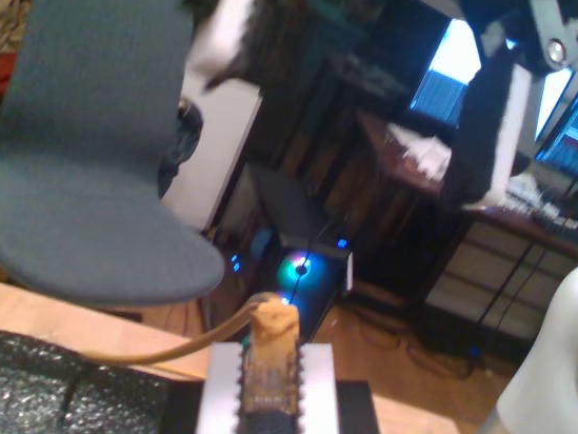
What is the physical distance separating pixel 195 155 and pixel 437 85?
2.912 feet

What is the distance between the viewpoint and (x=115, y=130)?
1475 mm

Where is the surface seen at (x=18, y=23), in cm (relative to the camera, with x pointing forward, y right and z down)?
(148.1, -62.2, -44.4)

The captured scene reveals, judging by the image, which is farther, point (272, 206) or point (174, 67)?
point (272, 206)

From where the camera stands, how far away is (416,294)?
8.676 feet

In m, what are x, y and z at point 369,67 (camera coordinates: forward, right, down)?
(2.633, 0.328, -0.610)

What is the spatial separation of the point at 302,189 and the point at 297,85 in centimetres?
78.9

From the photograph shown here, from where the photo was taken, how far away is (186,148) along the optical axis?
1.865 meters

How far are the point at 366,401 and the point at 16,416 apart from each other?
0.392 meters

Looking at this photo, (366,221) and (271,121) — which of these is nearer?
(366,221)

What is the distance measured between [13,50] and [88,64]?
0.857 ft

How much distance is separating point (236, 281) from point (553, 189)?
122.5 cm

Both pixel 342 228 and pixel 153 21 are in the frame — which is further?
pixel 342 228

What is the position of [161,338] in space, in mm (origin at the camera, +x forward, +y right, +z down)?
(713, -141, 135)

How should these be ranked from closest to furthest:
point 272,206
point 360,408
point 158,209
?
point 360,408
point 158,209
point 272,206

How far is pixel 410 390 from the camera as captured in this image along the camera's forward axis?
2301mm

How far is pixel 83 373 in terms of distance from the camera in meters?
0.504

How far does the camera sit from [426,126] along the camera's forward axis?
7.643ft

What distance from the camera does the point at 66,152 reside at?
1.435m

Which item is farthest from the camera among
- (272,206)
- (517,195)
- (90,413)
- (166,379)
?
(517,195)

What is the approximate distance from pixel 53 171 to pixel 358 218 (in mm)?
1056

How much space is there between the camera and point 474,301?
265.9 cm

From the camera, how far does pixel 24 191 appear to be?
1.357 meters
